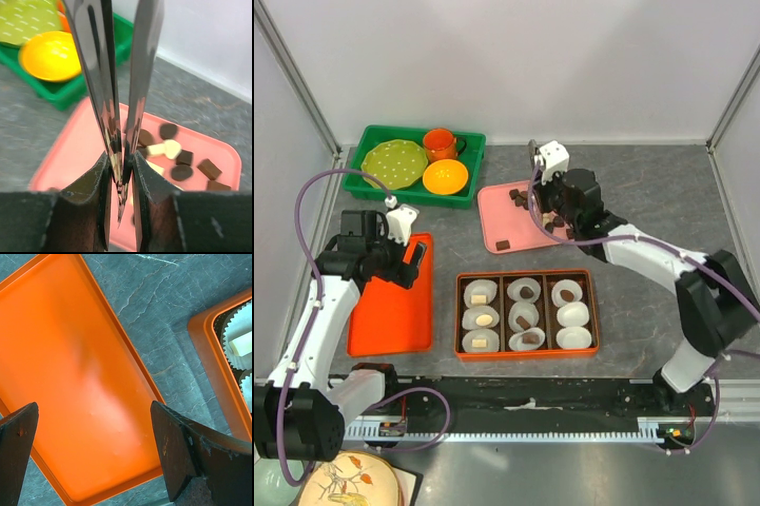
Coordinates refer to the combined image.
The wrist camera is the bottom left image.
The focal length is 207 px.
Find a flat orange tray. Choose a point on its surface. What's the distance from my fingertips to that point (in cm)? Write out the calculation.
Where the fingertips would meet: at (94, 406), depth ≈ 14.9 cm
Flat orange tray: at (57, 359), depth ≈ 27.4 cm
Forward = object depth - fingertip depth = 27.4 - 14.9 = 12.5 cm
Right of the fingertips ≈ -5.1 cm
Down from the fingertips ≈ -4.7 cm
Distance = √(forward² + right² + down²) = √(12.5² + (-5.1)² + (-4.7)²) = 14.3 cm
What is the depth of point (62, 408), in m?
0.288
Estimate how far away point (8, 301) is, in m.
0.263
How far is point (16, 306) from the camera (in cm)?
26.4
